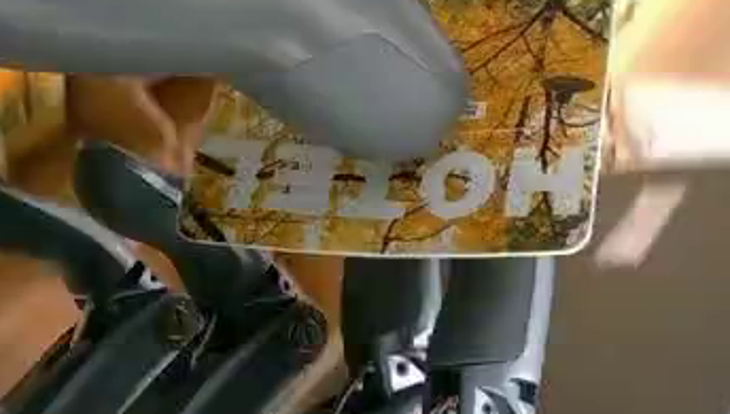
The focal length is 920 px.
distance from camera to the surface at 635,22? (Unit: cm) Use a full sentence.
Looking through the camera, the surface at 635,22 is about 72.2 cm away.
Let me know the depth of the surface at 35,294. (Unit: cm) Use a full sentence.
The camera's distance to the surface at 35,294 comes out to 27.7 cm.
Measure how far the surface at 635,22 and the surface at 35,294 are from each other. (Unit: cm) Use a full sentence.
The distance separating the surface at 635,22 and the surface at 35,294 is roughly 56.9 cm.
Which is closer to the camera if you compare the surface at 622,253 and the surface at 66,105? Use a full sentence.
Between the surface at 622,253 and the surface at 66,105, the one closer to the camera is the surface at 66,105.
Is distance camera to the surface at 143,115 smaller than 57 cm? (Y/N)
Y
